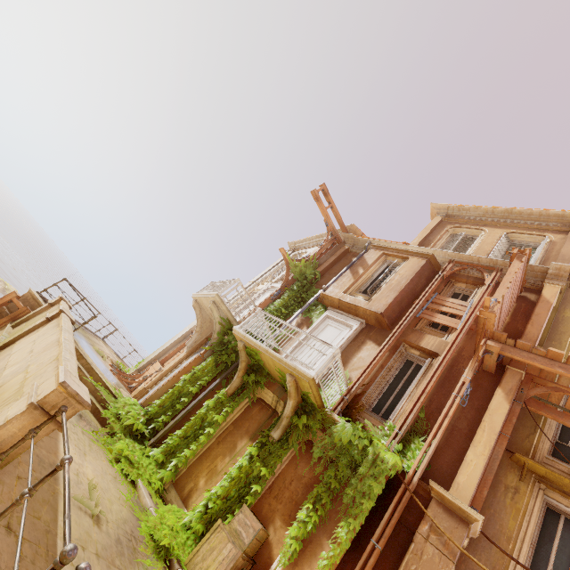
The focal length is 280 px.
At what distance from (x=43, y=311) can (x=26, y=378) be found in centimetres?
595

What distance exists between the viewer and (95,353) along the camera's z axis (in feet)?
39.9

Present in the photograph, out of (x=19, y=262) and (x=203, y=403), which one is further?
(x=19, y=262)

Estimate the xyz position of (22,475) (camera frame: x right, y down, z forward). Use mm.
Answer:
(-3593, 2605, 3904)

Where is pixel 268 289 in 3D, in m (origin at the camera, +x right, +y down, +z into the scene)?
(-0.89, 0.26, 15.35)

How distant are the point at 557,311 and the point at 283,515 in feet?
39.0

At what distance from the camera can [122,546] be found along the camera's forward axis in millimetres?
4723

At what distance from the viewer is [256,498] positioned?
22.7 ft

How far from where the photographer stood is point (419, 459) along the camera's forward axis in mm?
6508

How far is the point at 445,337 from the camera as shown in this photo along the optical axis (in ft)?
30.8

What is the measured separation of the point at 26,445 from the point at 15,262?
3836 inches

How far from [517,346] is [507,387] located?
3.57ft

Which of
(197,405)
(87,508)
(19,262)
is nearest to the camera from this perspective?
(87,508)

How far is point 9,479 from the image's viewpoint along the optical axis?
3.63 metres

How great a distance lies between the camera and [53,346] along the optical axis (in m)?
5.51

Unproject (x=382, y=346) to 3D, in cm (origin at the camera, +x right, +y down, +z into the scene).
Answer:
(317, 201, 926)

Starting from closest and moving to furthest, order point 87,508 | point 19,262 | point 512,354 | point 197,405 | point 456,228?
point 87,508 < point 512,354 < point 197,405 < point 456,228 < point 19,262

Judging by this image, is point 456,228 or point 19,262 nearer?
point 456,228

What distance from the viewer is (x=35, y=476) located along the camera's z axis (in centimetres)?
410

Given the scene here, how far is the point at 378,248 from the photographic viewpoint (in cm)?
1338

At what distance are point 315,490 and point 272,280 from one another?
36.2 ft

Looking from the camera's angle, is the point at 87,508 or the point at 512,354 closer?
the point at 87,508

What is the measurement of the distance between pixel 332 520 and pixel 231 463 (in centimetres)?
316
